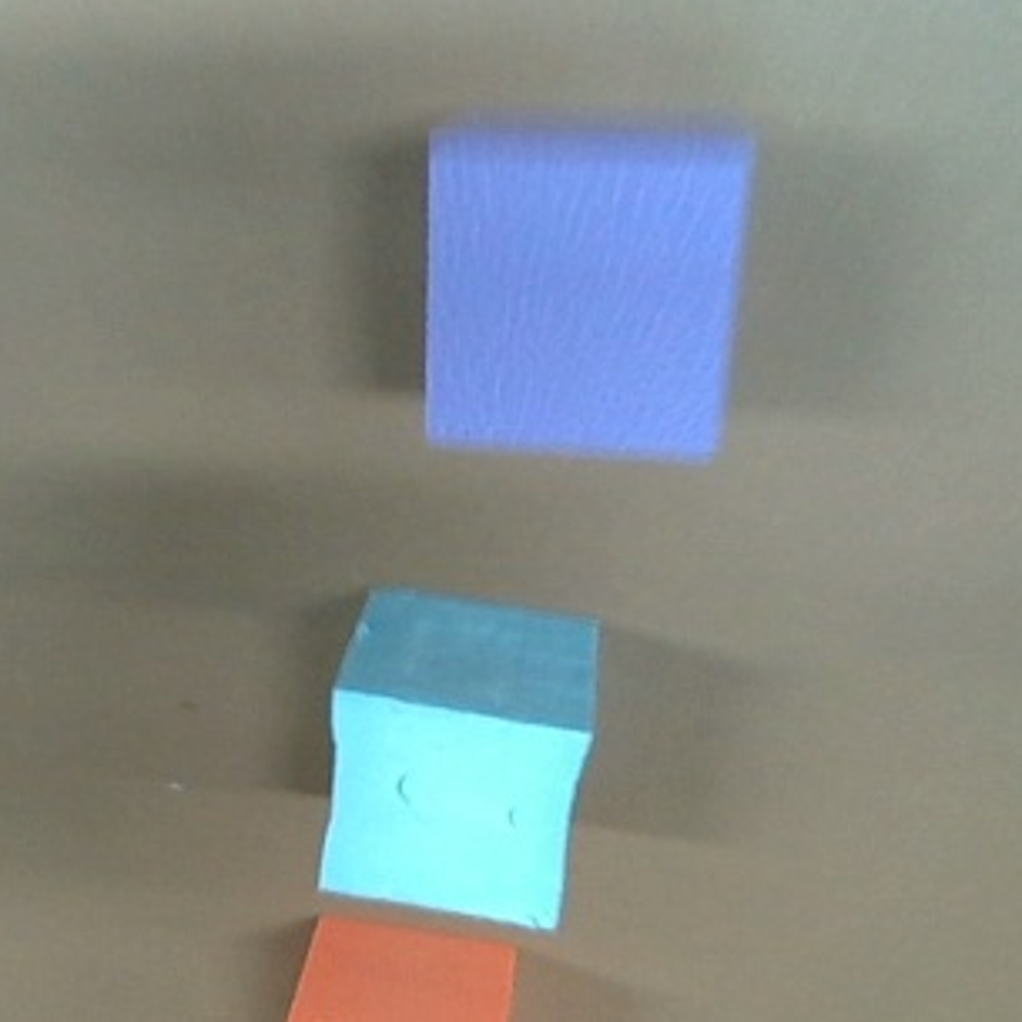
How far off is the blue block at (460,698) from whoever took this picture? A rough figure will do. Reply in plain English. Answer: That's 32 centimetres.
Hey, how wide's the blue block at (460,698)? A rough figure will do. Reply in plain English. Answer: Approximately 6 centimetres.
